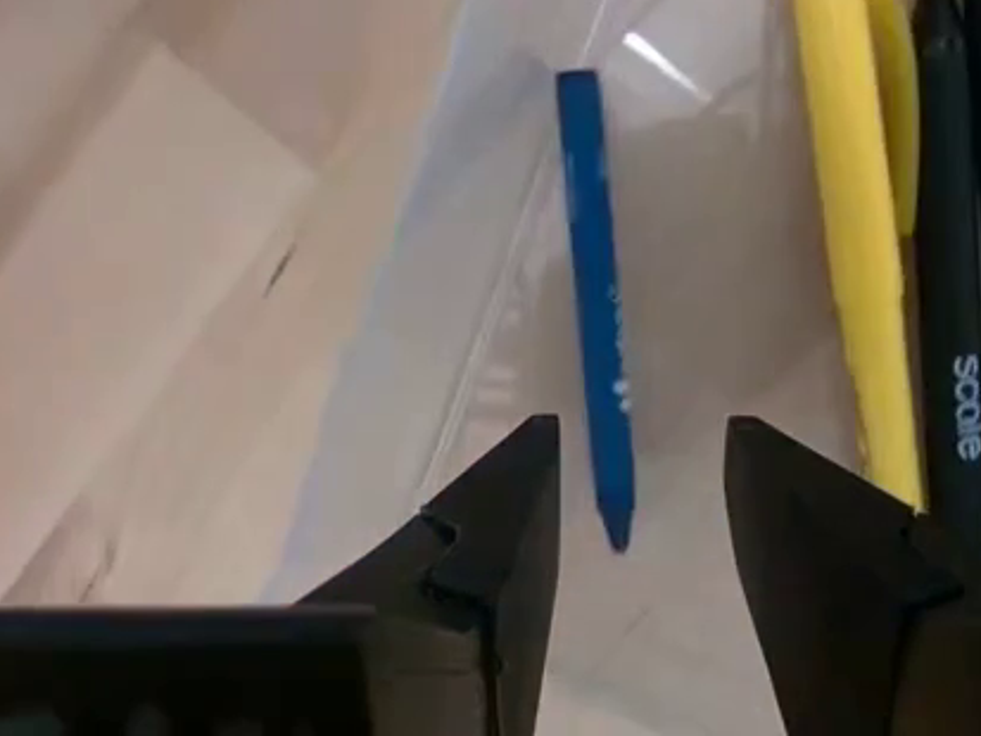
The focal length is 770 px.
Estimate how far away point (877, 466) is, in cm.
13.4
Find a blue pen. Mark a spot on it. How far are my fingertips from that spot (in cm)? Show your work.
Where the fingertips would meet: pixel (652, 443), depth ~ 10.9 cm
Blue pen: pixel (580, 115), depth ~ 13.6 cm
Ahead = object depth - fingertip depth = 13.6 - 10.9 = 2.7 cm
Right of the fingertips ~ -1.0 cm
Down from the fingertips ~ -5.3 cm
Straight-line distance = sqrt(ahead**2 + right**2 + down**2) = sqrt(2.7**2 + (-1.0)**2 + (-5.3)**2) = 6.0 cm
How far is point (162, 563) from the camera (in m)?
0.16
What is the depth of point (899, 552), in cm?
6.7
